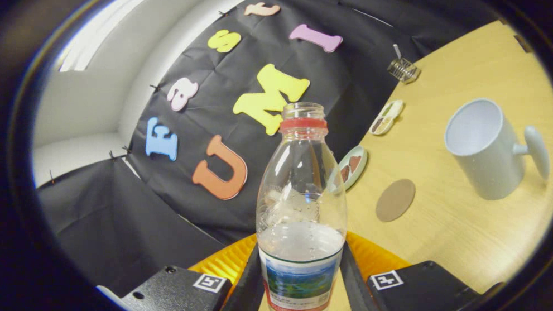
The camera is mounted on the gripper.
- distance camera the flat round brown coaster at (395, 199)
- ~27.8 cm
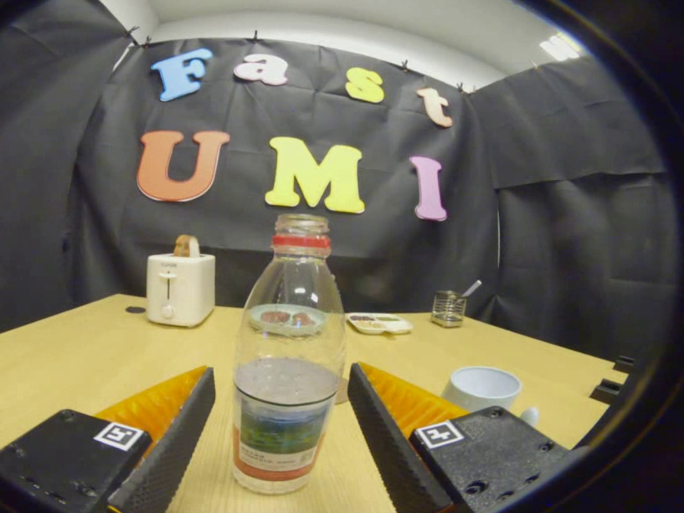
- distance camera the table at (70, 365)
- ~19.8 cm
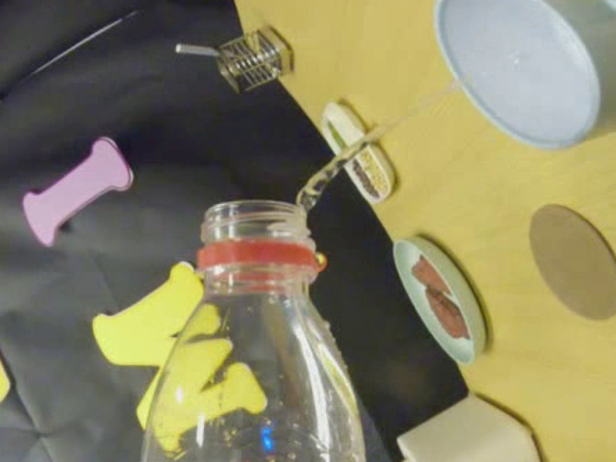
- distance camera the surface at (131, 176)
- ~93.0 cm
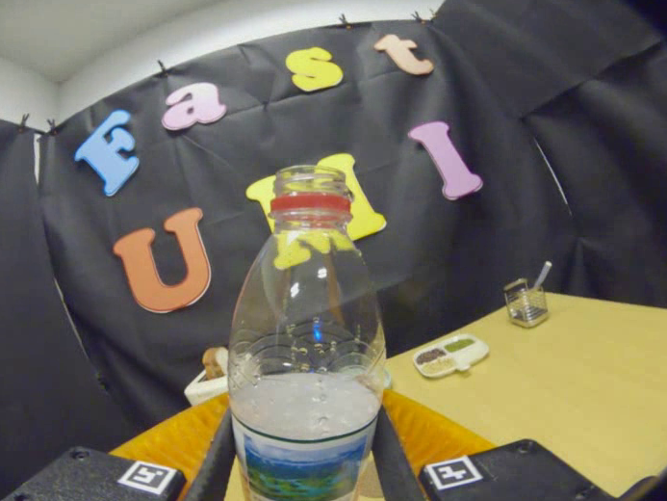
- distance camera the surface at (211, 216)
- ~86.9 cm
